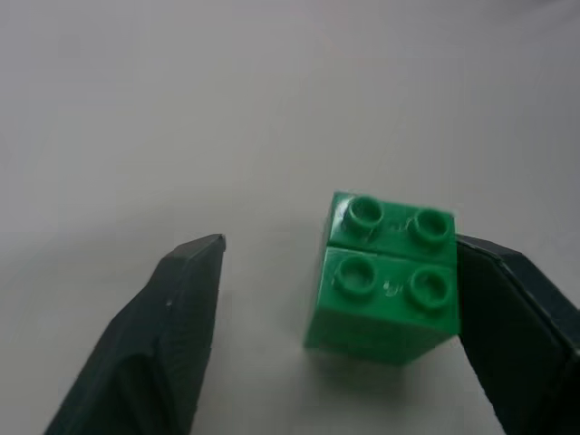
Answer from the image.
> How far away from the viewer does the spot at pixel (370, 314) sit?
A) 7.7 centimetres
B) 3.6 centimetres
A)
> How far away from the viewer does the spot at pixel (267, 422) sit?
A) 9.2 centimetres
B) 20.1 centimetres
A)
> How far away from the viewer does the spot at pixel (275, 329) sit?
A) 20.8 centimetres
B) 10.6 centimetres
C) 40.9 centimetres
B)
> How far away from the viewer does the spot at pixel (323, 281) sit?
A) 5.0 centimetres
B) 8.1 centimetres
B)
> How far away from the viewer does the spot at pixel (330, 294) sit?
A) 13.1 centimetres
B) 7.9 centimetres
B)
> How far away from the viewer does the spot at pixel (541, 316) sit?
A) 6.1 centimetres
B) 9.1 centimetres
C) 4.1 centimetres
A)
